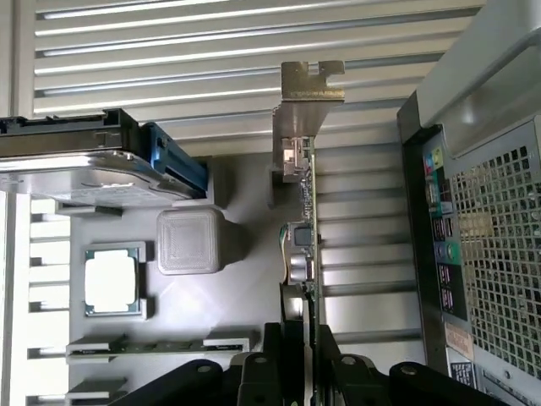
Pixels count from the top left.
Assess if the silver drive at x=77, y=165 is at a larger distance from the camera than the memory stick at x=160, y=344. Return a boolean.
false
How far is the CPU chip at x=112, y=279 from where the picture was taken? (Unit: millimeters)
270
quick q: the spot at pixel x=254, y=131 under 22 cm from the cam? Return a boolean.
false
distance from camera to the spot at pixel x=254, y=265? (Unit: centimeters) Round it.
28
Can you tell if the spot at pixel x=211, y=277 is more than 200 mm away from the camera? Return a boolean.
true
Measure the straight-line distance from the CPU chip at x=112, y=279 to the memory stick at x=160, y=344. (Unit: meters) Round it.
0.07
